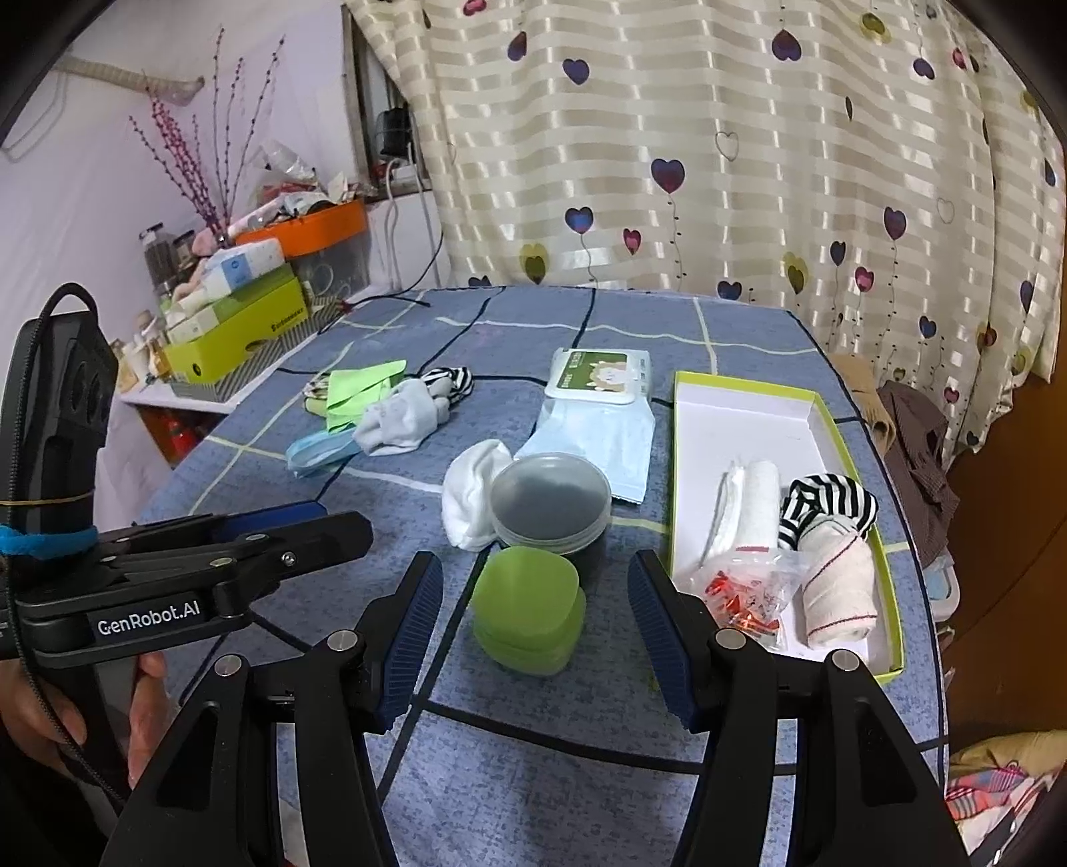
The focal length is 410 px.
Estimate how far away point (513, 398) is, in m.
0.403
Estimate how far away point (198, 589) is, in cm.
7.7
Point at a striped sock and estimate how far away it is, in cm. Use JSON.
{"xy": [827, 503], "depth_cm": 22.7}
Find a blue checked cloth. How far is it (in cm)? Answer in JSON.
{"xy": [533, 767], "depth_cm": 16.4}
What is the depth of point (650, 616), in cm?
9.4
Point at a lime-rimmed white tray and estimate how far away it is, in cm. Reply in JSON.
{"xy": [746, 413], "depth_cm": 36.3}
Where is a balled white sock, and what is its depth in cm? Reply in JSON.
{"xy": [473, 493], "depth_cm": 23.3}
